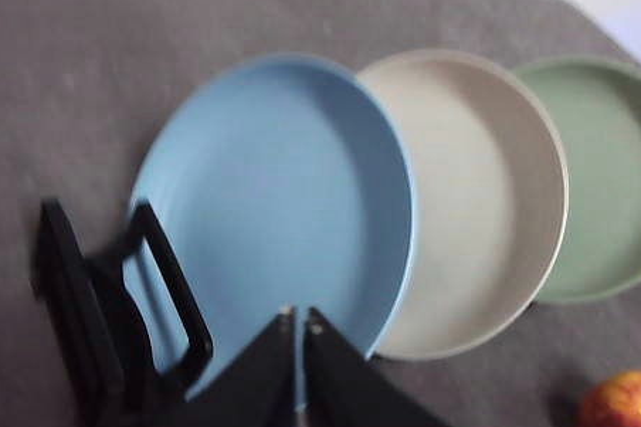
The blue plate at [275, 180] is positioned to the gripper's left.
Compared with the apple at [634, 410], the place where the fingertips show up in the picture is higher.
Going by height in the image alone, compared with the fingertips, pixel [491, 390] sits lower.
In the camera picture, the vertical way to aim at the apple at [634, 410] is down.
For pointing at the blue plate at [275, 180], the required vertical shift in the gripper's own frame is down.
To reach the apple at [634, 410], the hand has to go right.
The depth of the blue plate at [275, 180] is 0.383 meters.
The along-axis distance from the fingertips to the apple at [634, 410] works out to 0.233 meters.
